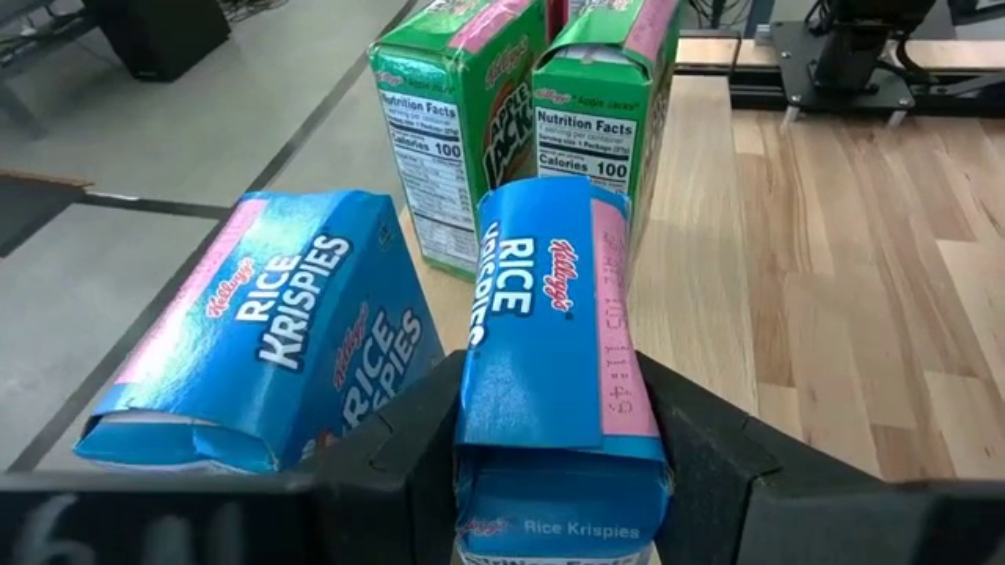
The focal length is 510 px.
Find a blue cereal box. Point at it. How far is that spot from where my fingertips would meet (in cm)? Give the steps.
Where the fingertips would meet: pixel (552, 375), depth ≈ 11.0 cm
Blue cereal box: pixel (548, 339), depth ≈ 8.6 cm
Ahead = object depth − fingertip depth = 8.6 − 11.0 = -2.4 cm
Right of the fingertips ≈ -0.3 cm
Down from the fingertips ≈ -1.0 cm
Total distance = √(ahead² + right² + down²) = √((-2.4)² + (-0.3)² + (-1.0)²) = 2.6 cm
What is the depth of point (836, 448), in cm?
33.8
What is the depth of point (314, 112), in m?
2.468
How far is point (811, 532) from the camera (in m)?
0.048
